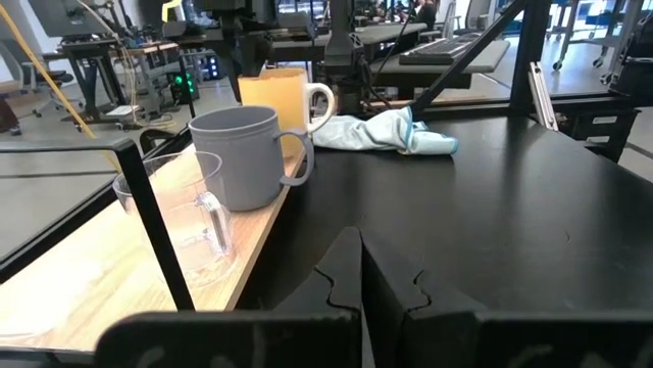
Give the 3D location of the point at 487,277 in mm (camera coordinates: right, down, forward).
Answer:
(139, 79, 288)

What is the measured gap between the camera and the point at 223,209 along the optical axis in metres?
0.217

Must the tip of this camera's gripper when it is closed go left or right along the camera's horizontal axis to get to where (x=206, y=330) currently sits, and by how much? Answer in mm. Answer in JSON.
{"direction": "left", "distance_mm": 23}

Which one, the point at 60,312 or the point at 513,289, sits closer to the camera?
the point at 60,312

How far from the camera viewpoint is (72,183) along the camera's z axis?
105.74 inches

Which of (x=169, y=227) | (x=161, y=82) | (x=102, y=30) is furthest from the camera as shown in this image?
(x=161, y=82)

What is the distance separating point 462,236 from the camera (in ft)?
1.140

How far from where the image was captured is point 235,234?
30.6 centimetres

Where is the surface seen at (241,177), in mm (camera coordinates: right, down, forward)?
(-83, -9, 314)

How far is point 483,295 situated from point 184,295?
8.87 inches

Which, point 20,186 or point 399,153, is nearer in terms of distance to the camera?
point 399,153

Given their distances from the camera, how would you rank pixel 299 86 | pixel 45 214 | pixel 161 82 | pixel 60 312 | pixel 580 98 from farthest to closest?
pixel 161 82
pixel 45 214
pixel 580 98
pixel 299 86
pixel 60 312

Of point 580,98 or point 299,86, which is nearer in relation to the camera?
point 299,86

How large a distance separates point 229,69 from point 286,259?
253 mm

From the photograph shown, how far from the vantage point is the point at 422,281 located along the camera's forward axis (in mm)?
68

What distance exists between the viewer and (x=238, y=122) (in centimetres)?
35.3

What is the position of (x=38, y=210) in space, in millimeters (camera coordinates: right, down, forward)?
(-2055, 161, 2308)

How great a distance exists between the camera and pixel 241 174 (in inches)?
12.33

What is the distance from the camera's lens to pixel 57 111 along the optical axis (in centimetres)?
439.6

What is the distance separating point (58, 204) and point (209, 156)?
9.107ft

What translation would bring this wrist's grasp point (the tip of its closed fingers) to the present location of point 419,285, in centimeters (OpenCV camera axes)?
(0.8, 0.1, -4.4)

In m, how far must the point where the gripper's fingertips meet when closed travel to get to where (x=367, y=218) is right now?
0.288

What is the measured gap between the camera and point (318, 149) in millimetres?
599

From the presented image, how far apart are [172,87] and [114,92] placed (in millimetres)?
677

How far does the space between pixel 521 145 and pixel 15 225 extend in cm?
287.2

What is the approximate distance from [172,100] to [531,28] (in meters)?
4.464

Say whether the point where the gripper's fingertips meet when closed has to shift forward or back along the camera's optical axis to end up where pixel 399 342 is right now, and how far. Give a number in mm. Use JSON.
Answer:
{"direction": "back", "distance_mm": 46}
